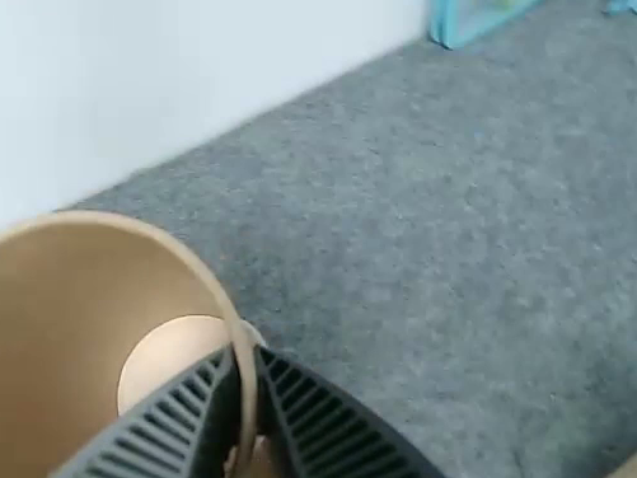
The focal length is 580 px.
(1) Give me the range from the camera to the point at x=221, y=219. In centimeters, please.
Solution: 34.5 centimeters.
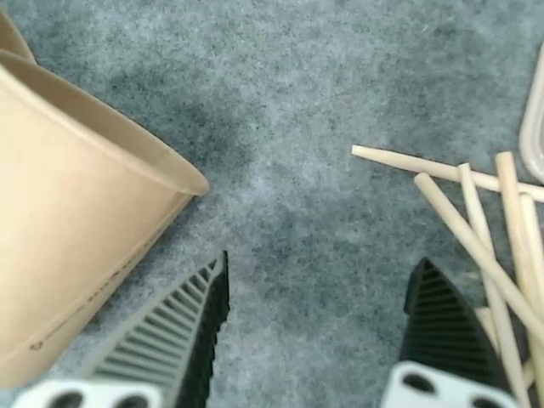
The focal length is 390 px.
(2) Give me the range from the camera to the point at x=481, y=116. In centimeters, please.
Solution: 15.6 centimeters.
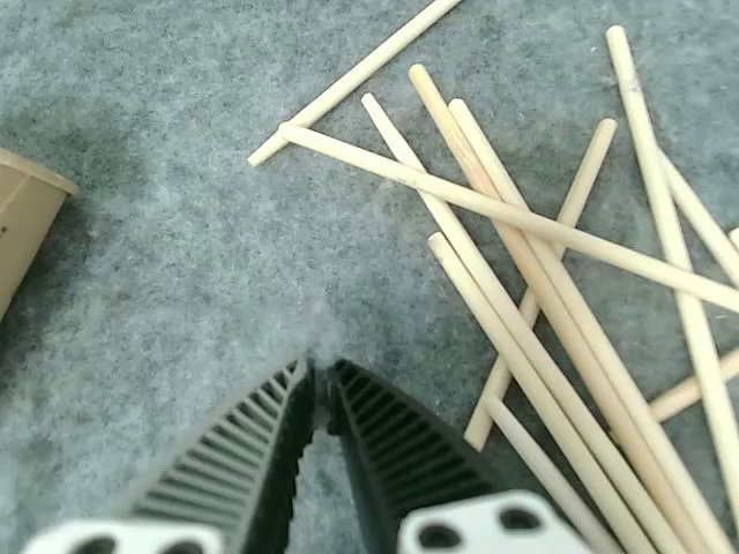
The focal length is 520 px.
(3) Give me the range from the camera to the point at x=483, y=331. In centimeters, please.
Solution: 14.7 centimeters.
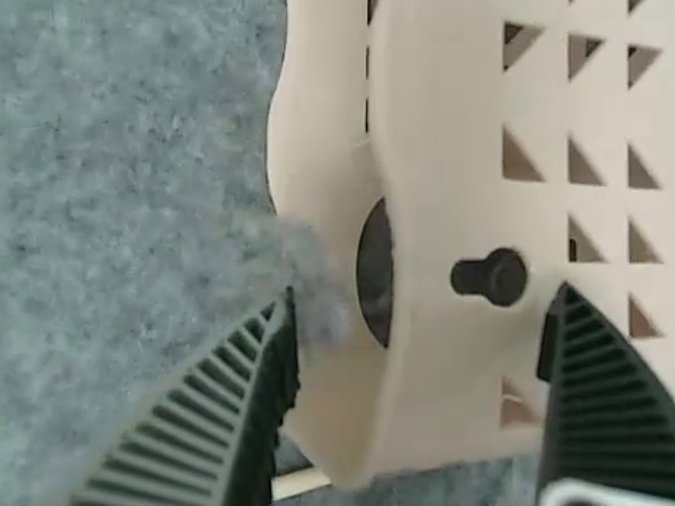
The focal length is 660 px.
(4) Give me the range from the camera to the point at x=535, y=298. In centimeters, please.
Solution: 13.9 centimeters.
